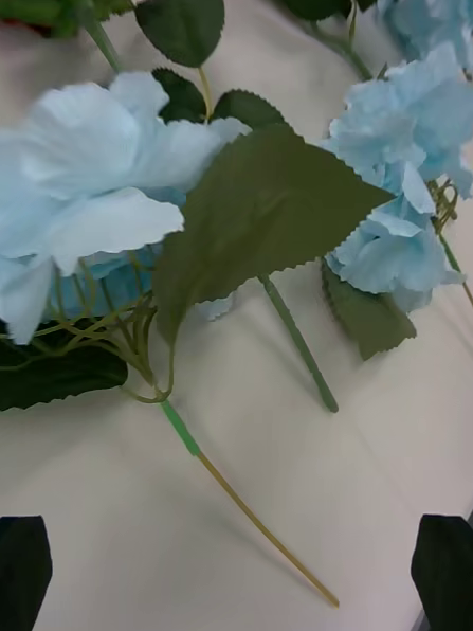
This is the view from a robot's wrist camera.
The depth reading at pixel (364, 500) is 27 centimetres.
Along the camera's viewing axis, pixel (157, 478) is 20 centimetres out.
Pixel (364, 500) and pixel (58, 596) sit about 18 centimetres from each other.
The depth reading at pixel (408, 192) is 22 centimetres.
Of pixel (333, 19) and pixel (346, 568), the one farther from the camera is pixel (333, 19).
